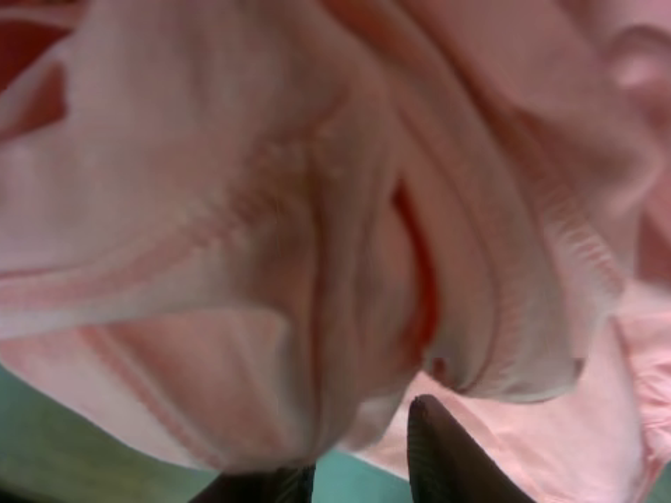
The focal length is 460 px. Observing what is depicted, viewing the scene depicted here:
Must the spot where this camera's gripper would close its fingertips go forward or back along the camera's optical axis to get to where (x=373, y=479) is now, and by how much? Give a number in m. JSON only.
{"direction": "forward", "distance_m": 0.110}

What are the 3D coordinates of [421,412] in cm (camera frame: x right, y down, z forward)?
(1.6, 2.9, 8.2)

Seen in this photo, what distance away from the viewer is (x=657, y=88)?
80 millimetres

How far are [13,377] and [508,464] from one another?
207 mm

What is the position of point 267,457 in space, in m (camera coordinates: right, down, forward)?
(-0.010, 0.030, 0.066)

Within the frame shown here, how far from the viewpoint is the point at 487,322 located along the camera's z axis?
2.94 inches

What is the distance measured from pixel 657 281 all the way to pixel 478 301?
0.048 metres

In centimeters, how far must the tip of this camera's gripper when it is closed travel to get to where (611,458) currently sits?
9.1

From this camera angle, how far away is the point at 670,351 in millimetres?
104

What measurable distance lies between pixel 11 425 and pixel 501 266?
25.7 cm

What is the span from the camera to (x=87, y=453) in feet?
0.769

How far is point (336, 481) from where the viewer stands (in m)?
0.211

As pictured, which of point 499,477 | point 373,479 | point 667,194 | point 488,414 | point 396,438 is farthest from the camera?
point 373,479

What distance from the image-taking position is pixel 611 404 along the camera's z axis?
0.392 ft

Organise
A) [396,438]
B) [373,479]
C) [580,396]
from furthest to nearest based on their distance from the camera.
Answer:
[373,479] → [396,438] → [580,396]

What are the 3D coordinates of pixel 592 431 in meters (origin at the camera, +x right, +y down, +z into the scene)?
(0.075, 0.052, 0.128)

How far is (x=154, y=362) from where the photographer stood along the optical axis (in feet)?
0.239

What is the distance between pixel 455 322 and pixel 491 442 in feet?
0.328

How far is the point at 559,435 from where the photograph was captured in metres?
0.134

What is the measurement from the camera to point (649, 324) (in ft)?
0.332

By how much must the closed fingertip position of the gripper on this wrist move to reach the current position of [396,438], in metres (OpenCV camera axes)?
(0.018, 0.035, 0.073)

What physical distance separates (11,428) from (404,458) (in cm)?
19.6

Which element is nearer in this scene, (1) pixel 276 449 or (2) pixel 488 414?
(1) pixel 276 449

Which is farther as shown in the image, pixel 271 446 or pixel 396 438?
pixel 396 438

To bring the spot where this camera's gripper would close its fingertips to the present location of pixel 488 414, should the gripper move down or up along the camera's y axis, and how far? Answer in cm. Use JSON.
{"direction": "down", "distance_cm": 1.9}

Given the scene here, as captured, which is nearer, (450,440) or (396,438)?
(450,440)

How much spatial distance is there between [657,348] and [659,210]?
0.039 metres
